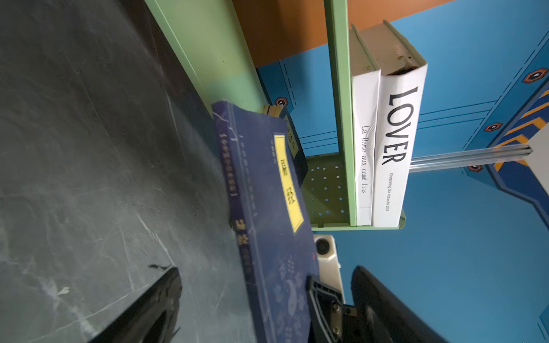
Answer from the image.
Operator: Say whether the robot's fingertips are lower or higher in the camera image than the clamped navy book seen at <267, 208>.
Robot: Lower.
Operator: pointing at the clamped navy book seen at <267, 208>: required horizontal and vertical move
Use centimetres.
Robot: 0.1 centimetres to the right, then 0.4 centimetres up.
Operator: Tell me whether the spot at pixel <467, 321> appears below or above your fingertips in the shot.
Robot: Below.
